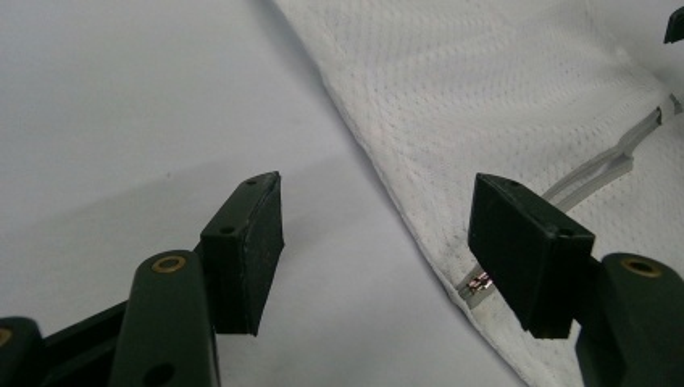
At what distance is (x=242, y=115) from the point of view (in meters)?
0.148

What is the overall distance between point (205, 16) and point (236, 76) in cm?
3.4

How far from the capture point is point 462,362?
0.142m

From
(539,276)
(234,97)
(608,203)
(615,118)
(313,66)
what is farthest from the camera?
(615,118)

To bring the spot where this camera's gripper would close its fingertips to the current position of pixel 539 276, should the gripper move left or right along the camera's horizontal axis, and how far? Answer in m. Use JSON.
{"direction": "right", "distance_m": 0.032}

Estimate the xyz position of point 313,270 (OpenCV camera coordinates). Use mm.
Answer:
(-11, 29, 135)

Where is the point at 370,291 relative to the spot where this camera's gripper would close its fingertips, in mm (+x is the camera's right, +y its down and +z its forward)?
(1, 37, 28)

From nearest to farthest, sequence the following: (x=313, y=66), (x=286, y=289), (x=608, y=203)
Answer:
(x=286, y=289), (x=313, y=66), (x=608, y=203)

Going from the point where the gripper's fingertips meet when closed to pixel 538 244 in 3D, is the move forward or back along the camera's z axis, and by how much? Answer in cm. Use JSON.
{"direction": "back", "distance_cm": 3.7}

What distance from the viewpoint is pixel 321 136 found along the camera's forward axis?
158 mm

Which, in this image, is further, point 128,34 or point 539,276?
point 128,34

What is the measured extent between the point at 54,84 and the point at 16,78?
1.1 centimetres

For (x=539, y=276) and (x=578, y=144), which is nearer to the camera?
(x=539, y=276)

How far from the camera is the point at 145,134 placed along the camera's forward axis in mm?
131

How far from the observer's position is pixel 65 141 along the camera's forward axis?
12.1 centimetres

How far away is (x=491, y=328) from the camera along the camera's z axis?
14.9 cm

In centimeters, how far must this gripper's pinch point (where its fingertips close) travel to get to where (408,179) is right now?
5.6

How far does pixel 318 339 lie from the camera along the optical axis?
12.6 centimetres

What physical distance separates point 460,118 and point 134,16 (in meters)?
0.162

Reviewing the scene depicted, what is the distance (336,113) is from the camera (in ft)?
0.542

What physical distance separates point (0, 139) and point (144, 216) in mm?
51

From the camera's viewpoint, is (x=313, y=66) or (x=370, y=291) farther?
(x=313, y=66)

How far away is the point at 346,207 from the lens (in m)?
0.150

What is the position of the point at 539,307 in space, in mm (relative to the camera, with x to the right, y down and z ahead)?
(43, 25, 76)

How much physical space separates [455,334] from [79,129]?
16.4 cm

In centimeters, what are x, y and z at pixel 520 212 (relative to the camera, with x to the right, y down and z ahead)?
(4.2, 0.4, 8.2)

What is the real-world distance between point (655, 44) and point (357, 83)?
12.54 inches
